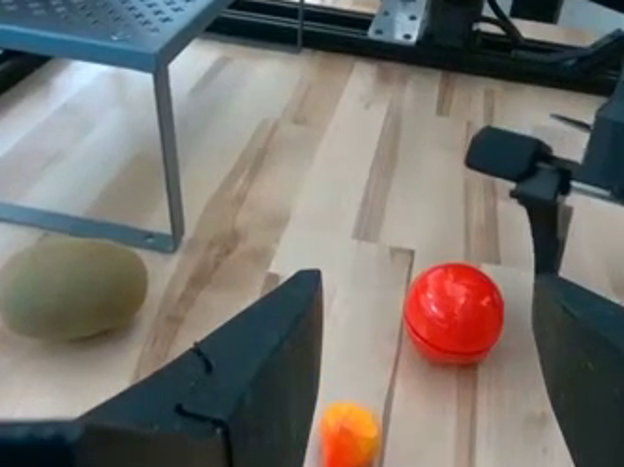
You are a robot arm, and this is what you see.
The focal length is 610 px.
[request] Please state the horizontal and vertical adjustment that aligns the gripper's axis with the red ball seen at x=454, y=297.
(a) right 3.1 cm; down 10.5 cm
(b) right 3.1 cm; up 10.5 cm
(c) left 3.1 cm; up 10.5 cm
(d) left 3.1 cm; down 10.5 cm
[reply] a
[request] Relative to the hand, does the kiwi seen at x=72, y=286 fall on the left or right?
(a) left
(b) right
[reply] a
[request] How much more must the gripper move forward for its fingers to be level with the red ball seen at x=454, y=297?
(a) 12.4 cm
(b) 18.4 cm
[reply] b
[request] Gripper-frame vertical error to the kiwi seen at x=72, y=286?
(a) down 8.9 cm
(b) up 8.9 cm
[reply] a
